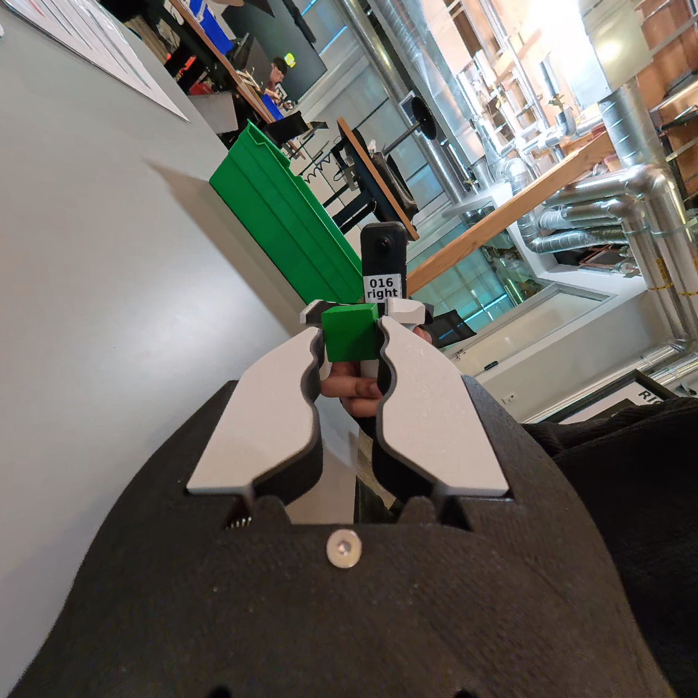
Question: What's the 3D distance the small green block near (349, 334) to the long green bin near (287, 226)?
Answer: Approximately 1 foot.

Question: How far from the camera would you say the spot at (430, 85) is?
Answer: Approximately 14 feet.

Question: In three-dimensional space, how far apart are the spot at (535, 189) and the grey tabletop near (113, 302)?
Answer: Approximately 11 feet.

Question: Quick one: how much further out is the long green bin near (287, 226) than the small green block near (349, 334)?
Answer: Approximately 1 foot.

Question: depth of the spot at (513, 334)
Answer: Approximately 12 feet.

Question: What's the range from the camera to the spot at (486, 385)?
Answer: Approximately 10 feet.

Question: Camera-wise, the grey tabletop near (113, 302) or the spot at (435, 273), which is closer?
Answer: The grey tabletop near (113, 302).

